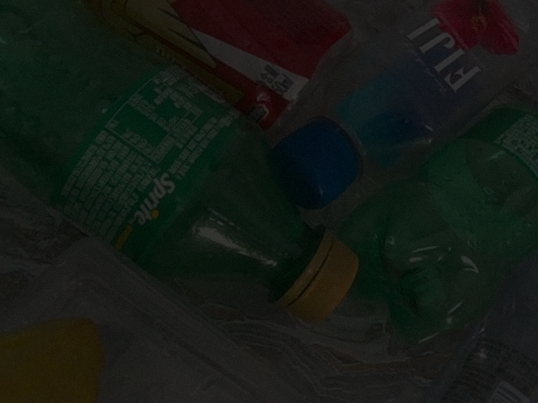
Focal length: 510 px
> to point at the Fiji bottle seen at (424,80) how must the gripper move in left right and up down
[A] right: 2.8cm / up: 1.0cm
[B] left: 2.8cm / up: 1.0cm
A
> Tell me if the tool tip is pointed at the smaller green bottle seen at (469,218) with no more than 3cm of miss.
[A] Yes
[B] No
B
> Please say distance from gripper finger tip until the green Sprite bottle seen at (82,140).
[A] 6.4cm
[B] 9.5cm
B
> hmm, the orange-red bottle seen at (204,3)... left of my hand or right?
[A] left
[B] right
A
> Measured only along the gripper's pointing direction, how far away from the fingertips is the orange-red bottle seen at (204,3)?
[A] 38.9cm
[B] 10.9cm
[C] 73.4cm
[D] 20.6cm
B
